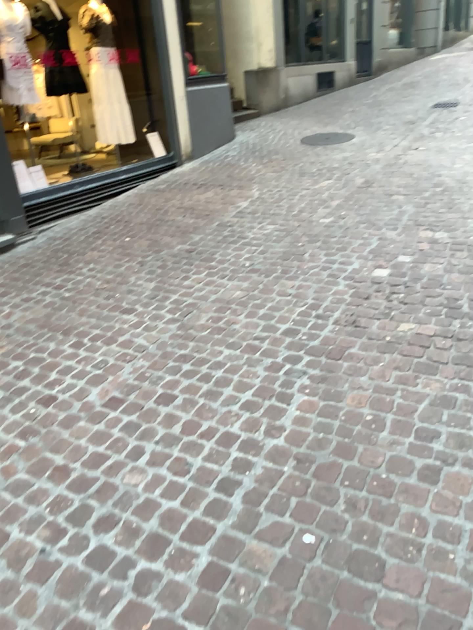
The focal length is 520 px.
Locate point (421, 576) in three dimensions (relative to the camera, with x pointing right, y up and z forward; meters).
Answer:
(0.53, -0.76, 1.47)

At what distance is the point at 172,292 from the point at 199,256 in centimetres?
62

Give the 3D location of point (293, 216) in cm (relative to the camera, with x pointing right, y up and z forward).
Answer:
(50, 79, 445)

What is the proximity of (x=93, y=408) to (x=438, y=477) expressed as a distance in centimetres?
149

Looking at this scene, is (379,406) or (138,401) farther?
(138,401)

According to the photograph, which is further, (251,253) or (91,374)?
(251,253)

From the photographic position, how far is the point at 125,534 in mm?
1729

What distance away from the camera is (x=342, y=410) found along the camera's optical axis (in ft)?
7.07

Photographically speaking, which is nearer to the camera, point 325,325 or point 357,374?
point 357,374

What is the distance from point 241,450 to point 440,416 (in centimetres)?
80

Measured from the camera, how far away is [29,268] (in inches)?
162

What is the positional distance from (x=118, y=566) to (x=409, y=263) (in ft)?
8.25

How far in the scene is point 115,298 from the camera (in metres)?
3.44

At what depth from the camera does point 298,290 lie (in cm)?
322

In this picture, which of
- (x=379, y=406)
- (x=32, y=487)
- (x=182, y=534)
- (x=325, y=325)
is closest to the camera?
(x=182, y=534)

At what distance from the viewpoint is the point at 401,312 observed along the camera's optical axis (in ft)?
9.17

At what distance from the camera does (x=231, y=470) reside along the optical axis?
6.34 ft

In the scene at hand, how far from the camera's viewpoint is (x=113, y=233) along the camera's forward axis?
4.62 m

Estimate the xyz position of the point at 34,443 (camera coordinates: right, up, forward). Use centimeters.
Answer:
(-86, -58, 222)

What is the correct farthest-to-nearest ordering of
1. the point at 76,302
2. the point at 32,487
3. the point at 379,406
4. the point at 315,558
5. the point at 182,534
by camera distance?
the point at 76,302
the point at 379,406
the point at 32,487
the point at 182,534
the point at 315,558

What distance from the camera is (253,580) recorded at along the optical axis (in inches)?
59.7

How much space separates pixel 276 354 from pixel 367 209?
7.34 feet

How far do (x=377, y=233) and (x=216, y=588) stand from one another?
9.64ft
